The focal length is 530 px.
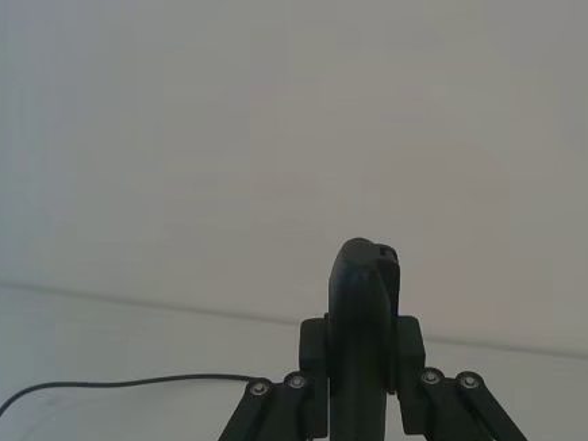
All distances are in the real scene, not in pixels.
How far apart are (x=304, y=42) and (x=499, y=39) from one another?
0.589 ft

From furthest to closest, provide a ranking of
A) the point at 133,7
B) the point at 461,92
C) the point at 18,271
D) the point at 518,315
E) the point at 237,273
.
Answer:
the point at 18,271 → the point at 237,273 → the point at 133,7 → the point at 518,315 → the point at 461,92

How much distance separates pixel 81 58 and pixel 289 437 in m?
0.607

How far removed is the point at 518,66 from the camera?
441 mm

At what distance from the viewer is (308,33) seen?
1.669 feet

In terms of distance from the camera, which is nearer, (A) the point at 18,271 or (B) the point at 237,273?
(B) the point at 237,273

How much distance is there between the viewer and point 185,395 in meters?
0.514

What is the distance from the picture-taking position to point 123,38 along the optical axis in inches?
23.60

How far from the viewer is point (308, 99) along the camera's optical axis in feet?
1.753

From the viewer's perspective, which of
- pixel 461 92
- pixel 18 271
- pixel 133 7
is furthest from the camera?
pixel 18 271

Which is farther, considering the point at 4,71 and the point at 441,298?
the point at 4,71

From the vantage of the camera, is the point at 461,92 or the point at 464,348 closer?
the point at 461,92

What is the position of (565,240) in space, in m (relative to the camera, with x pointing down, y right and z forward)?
(0.018, 0.254, 0.477)

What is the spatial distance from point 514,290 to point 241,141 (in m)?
0.326

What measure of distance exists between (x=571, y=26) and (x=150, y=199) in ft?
1.623

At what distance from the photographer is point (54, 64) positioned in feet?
2.147

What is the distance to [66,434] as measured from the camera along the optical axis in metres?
0.480

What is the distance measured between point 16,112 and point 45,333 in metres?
0.284

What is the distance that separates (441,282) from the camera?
0.547 metres

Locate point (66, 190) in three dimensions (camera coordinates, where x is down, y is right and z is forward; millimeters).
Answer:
(-40, -299, 730)

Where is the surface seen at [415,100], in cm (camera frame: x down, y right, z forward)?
(-11.1, 11.3, 48.9)

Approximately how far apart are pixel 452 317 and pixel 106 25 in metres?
0.492

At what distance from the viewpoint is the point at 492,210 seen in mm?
496
